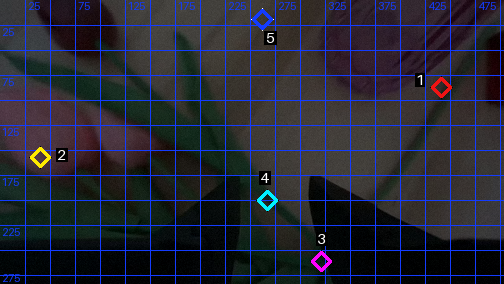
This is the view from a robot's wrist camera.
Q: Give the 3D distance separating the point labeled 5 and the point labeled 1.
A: 13.0 centimeters
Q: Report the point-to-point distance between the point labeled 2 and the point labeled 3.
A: 15.3 centimeters
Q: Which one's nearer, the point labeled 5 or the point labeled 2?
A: The point labeled 2
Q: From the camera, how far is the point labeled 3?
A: 14.3 centimeters
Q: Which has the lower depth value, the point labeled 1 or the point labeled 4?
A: The point labeled 4
